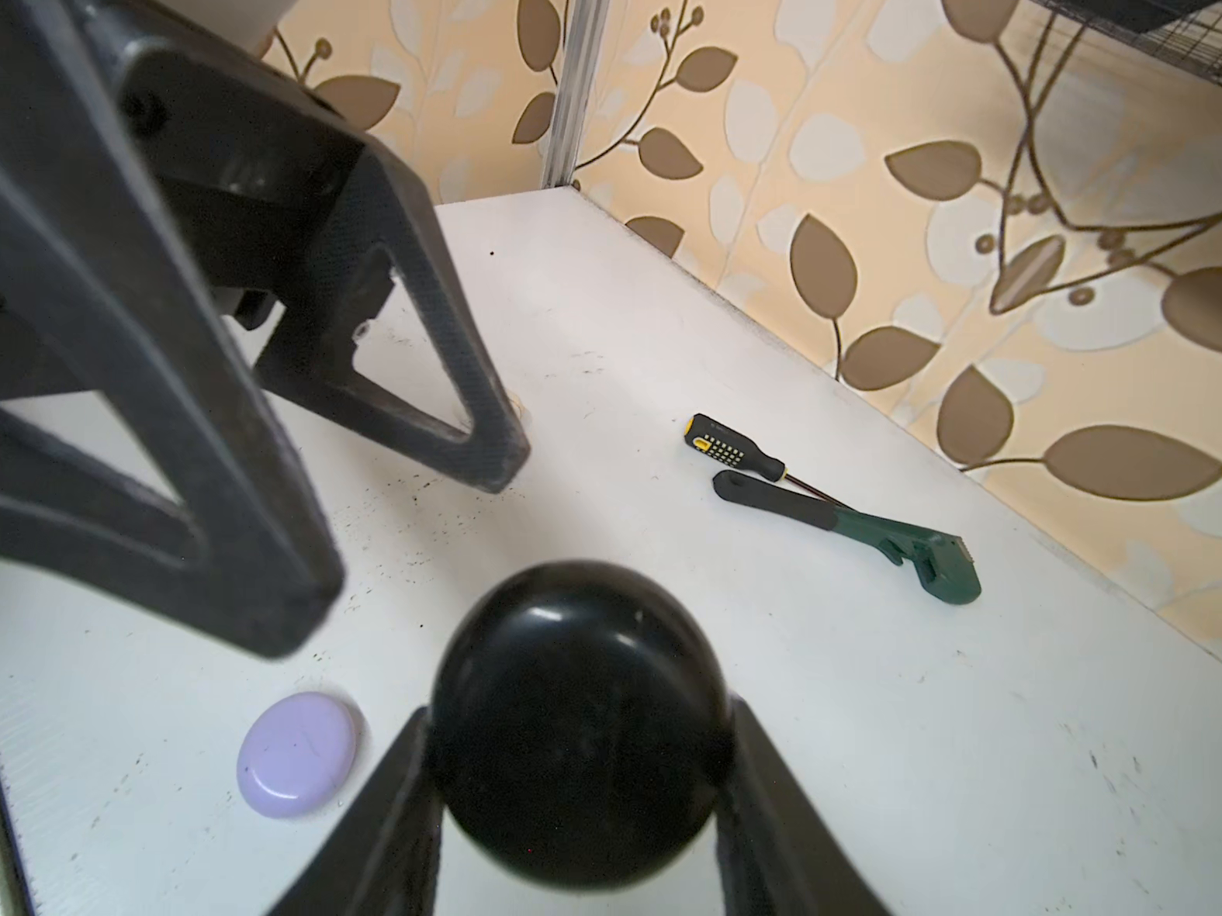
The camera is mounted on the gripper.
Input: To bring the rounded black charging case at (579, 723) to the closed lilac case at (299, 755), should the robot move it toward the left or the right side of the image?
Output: left
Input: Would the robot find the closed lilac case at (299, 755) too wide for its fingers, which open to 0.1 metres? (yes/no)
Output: no
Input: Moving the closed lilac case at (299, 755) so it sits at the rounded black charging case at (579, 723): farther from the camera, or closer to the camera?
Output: closer
